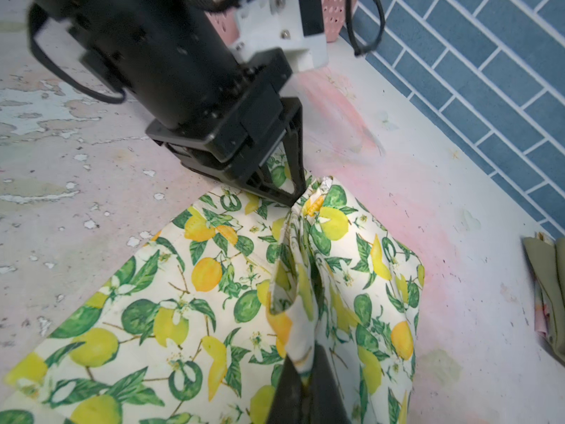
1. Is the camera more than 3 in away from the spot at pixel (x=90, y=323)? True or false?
True.
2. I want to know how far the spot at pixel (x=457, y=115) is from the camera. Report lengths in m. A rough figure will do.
It's about 0.44 m away.
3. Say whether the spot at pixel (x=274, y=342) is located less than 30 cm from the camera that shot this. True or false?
True.
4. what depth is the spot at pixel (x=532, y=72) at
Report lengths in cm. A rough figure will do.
I'd estimate 34 cm.
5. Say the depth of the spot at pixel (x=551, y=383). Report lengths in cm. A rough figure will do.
Somewhere near 24 cm.
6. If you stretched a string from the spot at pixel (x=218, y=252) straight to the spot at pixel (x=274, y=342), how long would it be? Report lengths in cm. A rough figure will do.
8 cm or so.
